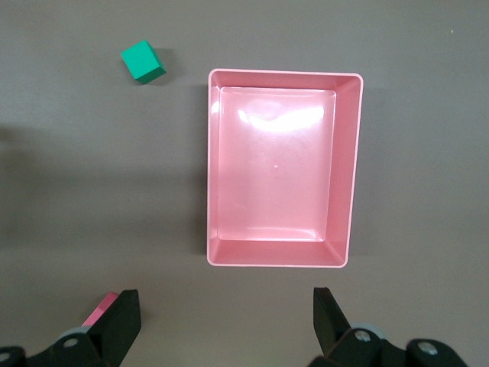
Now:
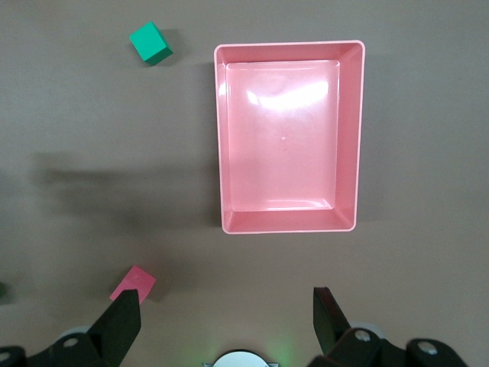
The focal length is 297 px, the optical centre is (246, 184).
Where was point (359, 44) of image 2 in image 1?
[357, 78]
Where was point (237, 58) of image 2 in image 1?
[232, 82]
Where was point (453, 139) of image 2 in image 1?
[446, 176]
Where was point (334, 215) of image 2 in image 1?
[325, 249]
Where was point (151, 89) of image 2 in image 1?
[141, 107]
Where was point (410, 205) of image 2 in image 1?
[402, 241]
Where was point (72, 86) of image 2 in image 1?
[56, 99]
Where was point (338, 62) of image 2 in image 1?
[334, 93]
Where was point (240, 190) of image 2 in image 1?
[228, 218]
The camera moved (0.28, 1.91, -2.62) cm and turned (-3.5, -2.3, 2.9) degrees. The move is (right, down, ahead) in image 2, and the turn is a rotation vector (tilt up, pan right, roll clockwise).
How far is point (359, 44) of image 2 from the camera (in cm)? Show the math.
In image 1: (357, 78)
Lens distortion: small
With the camera's turn undone = (357, 78) rotated by (3.5, 2.3, -2.9) degrees = (368, 49)
Shift in x = 368 - 359 = 9 px, too small to triangulate
Depth ≈ 46.9 cm
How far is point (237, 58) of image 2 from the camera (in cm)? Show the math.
In image 1: (232, 82)
Lens distortion: small
With the camera's turn undone = (232, 82) rotated by (3.5, 2.3, -2.9) degrees = (238, 62)
Shift in y = 62 - 58 = 4 px, too small to triangulate
Depth ≈ 53.9 cm
